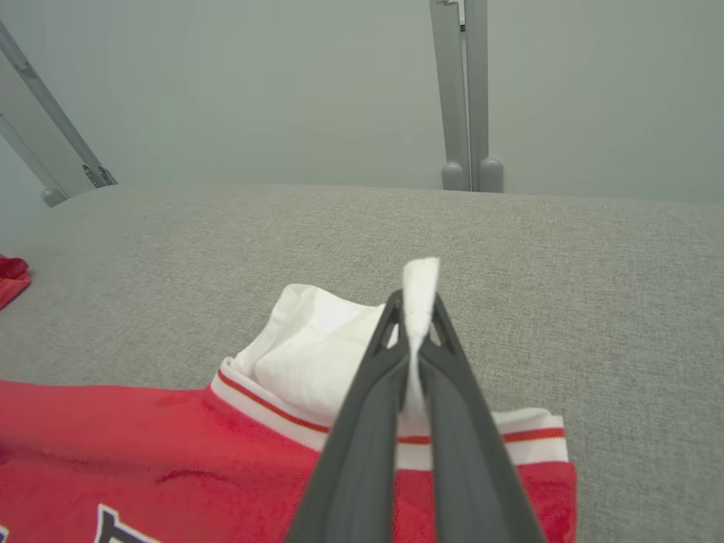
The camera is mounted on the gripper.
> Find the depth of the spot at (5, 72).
Looking through the camera, the spot at (5, 72) is about 91.9 cm away.
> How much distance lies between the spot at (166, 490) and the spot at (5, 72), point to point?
Measured point to point, the spot at (166, 490) and the spot at (5, 72) are 120.5 cm apart.
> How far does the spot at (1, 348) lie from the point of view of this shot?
The distance between the lens and the spot at (1, 348) is 30.9 cm.
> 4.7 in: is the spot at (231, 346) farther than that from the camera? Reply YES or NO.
YES.
